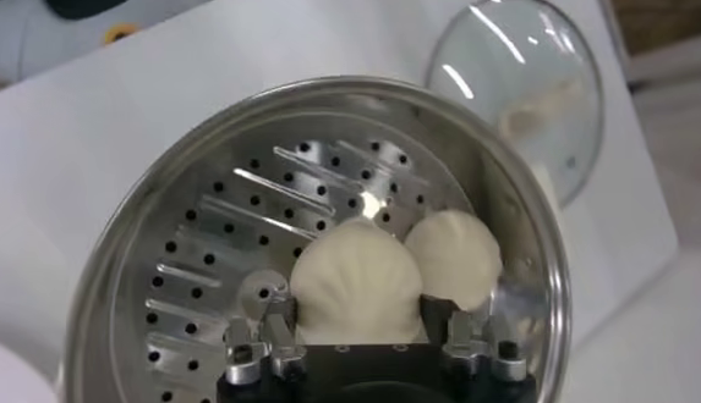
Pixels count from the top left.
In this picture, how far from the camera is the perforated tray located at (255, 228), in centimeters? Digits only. 28.5
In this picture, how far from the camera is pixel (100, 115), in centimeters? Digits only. 36.0
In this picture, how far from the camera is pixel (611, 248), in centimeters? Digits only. 53.8
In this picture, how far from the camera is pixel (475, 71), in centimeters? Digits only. 46.8
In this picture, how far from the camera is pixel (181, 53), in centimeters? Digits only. 37.8
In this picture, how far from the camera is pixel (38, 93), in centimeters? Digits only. 34.4
